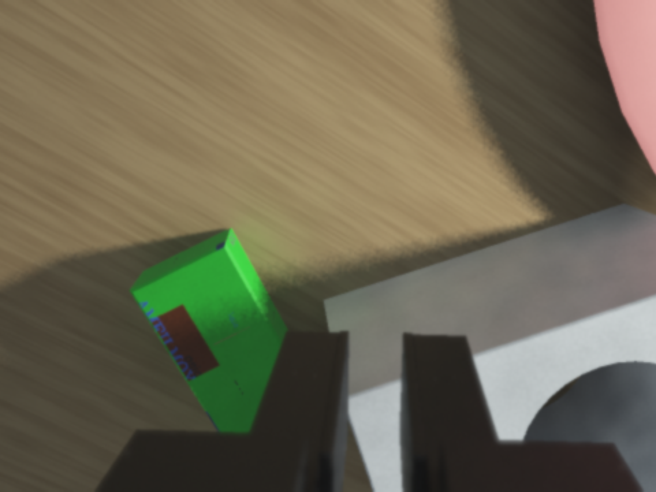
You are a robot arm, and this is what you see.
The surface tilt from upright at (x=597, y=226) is 0°.
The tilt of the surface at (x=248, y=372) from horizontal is 0°.
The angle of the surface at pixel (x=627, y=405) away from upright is 0°.
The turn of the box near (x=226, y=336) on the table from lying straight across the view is 64°.
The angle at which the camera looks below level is 75°.
